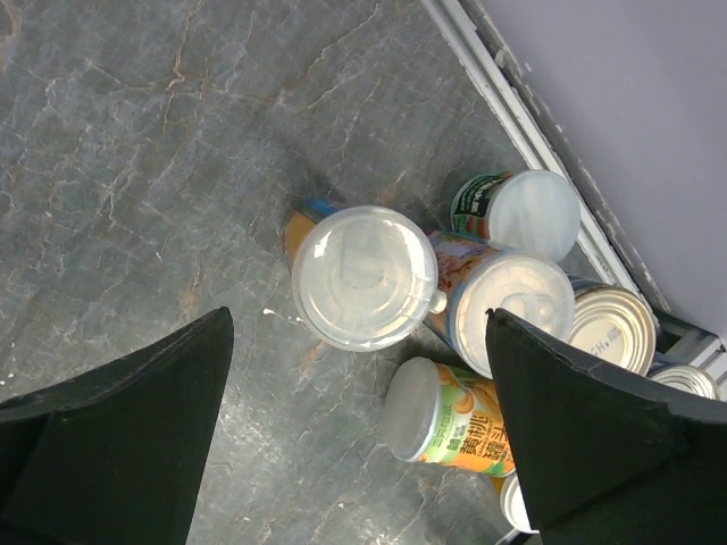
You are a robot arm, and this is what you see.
Q: My fingers vs the silver-topped can @ 612,329: how far apart, left to right?
A: right by 15.7 cm
Q: Would the green-labelled can @ 521,211 remain out ahead of the end effector after it moves 8 cm forward? Yes or no?
A: yes
Q: How far left or right should I steer the arm to line up with the upright white-lidded orange can @ 364,276?
A: right by 0.2 cm
Q: how far do I still have to push forward to be even with the silver-topped can @ 612,329
A: 6.3 cm
Q: what is distance of the upright white-lidded orange can @ 364,276 to the camera
A: 19.8 cm
Q: The metal rail: still ahead of the fingertips after they advance 60 cm in the direction they face? Yes or no?
A: no
Q: how much do we shift the wrist sideways to center the fingers on the green-labelled can @ 521,211
A: right by 10.5 cm
Q: Should the jaws be shifted right to match up with the metal rail? Yes or no?
A: yes
